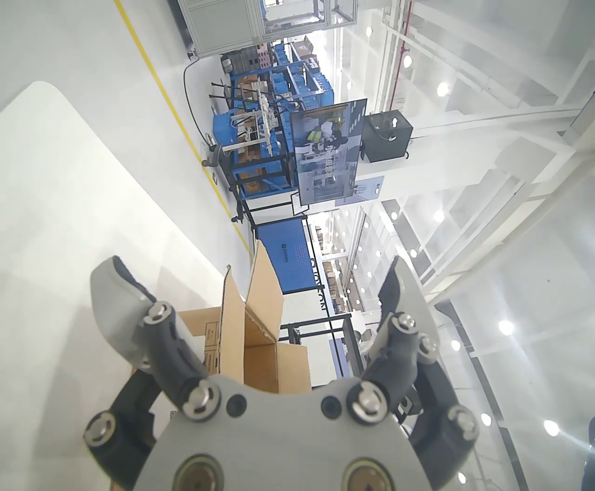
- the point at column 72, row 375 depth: 0.19 m.
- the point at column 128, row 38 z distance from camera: 1.40 m.
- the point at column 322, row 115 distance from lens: 2.42 m.
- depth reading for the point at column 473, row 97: 3.61 m.
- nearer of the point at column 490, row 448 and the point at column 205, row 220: The point at column 205, row 220.
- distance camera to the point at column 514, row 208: 3.38 m.
